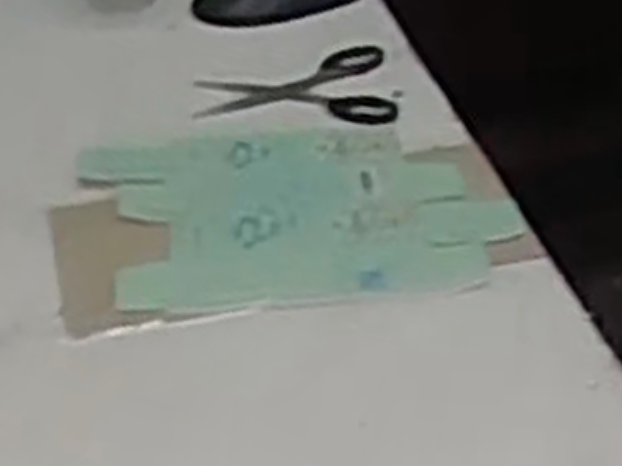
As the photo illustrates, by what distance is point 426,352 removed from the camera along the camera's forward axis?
29.91 inches

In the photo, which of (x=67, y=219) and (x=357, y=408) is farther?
(x=67, y=219)

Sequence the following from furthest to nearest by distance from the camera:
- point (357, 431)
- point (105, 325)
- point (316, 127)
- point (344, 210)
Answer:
1. point (316, 127)
2. point (344, 210)
3. point (105, 325)
4. point (357, 431)

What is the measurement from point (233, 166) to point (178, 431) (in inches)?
10.32

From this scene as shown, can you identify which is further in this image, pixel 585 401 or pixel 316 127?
pixel 316 127

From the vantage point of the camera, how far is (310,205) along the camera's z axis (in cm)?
88.0

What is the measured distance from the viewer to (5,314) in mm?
792

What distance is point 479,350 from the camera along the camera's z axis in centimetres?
75.8

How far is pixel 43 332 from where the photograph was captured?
31.03 inches

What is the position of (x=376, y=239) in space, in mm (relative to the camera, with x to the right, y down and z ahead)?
(41, 4, 852)

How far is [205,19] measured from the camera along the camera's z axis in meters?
1.099

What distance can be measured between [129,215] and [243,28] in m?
0.262

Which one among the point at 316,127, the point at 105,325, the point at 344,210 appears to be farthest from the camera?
the point at 316,127

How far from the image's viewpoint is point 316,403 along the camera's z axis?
2.390ft

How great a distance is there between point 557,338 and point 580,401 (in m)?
0.048

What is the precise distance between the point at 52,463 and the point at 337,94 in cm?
39.9

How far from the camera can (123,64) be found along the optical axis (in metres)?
1.012

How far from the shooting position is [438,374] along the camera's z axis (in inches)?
29.28

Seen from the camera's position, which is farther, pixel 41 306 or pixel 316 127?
pixel 316 127

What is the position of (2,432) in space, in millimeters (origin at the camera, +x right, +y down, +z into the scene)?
(-165, 107, 731)

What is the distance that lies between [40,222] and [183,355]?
0.160 metres

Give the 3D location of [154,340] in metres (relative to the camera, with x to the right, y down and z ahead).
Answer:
(-0.089, 0.061, 0.780)

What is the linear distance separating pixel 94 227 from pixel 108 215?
0.018 metres
